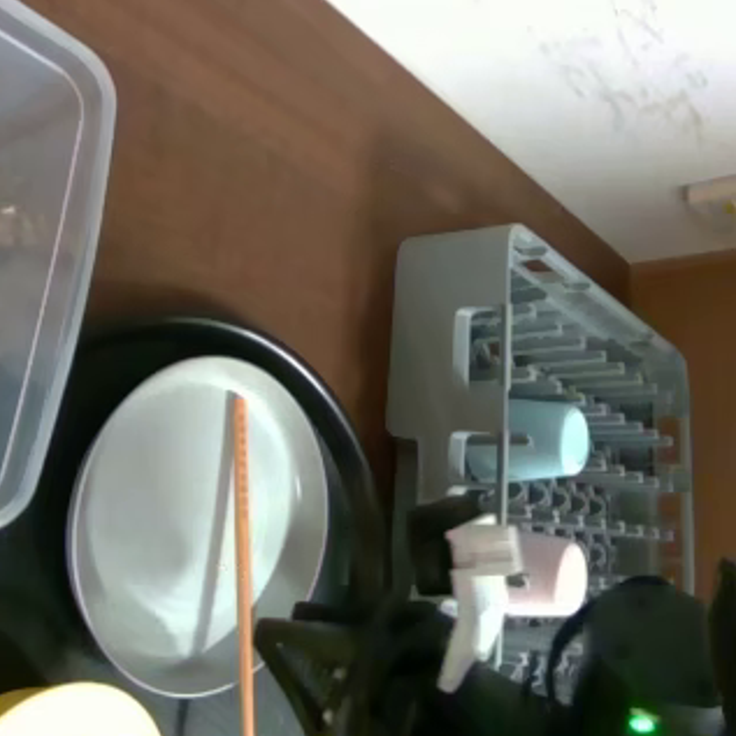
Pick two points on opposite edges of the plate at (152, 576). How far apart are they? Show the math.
Real span ≈ 18.2 cm
Edge pixels: (96, 637), (298, 404)
Span in pixels = √((298 - 96)² + (637 - 404)²) = 308 px
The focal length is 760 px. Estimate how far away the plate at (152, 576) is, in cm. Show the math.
Distance from the camera = focal length × real span / span in pixels = 760 × 18.2 / 308 = 44.9 cm
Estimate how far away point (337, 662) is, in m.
0.352
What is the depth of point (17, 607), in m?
0.357
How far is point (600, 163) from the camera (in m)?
0.826
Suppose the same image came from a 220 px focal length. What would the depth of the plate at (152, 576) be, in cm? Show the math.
Distance from the camera = focal length × real span / span in pixels = 220 × 18.2 / 308 = 13.0 cm
